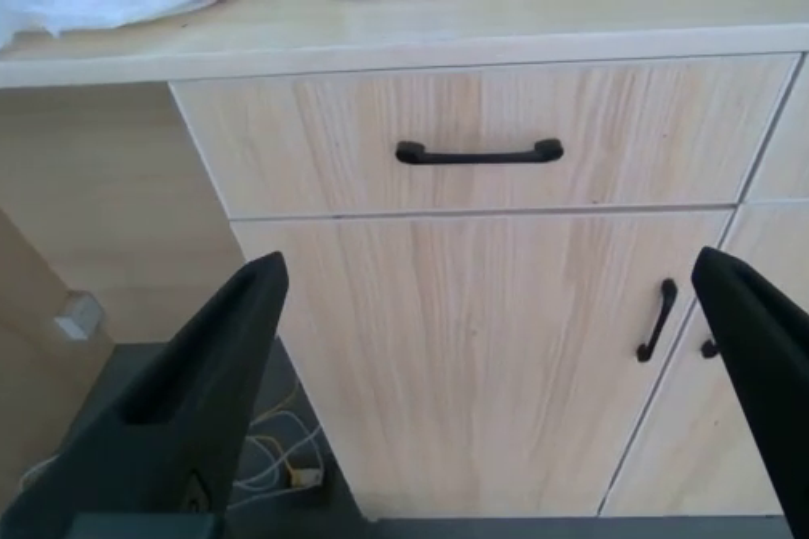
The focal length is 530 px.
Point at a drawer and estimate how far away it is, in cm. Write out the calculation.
Location: (345, 145)
Endpoints: (202, 153), (763, 129)
Size in the image = √((763 - 202)² + (153 - 129)²) = 562 px
Actual size ≈ 45.9 cm
Distance from the camera = focal length × actual size / size in the image = 530 × 45.9 / 562 = 43.3 cm
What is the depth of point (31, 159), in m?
1.017
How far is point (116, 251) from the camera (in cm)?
122.8
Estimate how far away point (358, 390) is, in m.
0.758
